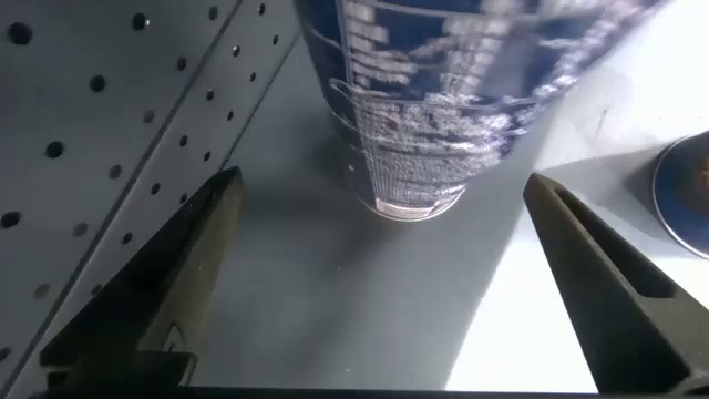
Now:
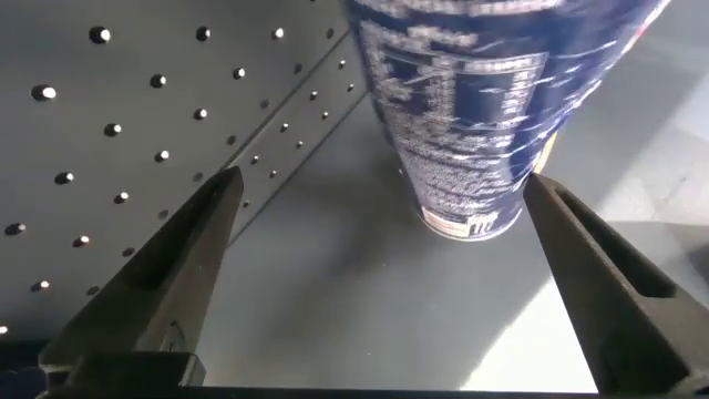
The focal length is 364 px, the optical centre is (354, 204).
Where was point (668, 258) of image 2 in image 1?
[608, 192]
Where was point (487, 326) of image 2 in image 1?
[462, 306]
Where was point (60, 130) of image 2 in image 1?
out of view
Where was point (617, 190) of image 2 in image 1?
[550, 134]
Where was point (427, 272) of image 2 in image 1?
[386, 265]
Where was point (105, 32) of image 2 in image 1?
out of view
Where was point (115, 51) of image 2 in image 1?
out of view
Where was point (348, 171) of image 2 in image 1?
[271, 174]
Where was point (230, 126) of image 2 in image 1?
[104, 156]
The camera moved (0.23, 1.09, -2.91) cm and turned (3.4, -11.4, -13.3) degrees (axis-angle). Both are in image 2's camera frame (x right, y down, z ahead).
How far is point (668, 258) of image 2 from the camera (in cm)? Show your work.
Same point in image 1: (608, 192)
Lens distortion: small
With the camera's turn undone = (608, 192) rotated by (-3.4, 11.4, 13.3) degrees = (728, 293)
Disparity in x = 728 − 668 = 60 px
Pixels from centre = 728 − 354 = 374 px
Depth = (focal length × move right − pixels from centre × move ahead) / disparity = (364 × 0.23 − 374 × (-2.91)) / 60 = (83.72 − (-1088.34)) / 60 = 1172.06 / 60 = 19.5 cm
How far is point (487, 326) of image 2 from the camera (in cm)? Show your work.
Same point in image 1: (462, 306)
Lens distortion: small
With the camera's turn undone = (462, 306) rotated by (-3.4, 11.4, 13.3) degrees = (517, 372)
Disparity in y = 372 − 326 = 46 px
Pixels from centre = 372 − 204 = 168 px
Depth = (focal length × move down − pixels from centre × move ahead) / disparity = (364 × 1.09 − 168 × (-2.91)) / 46 = (396.76 − (-488.88)) / 46 = 885.64 / 46 = 19.3 cm
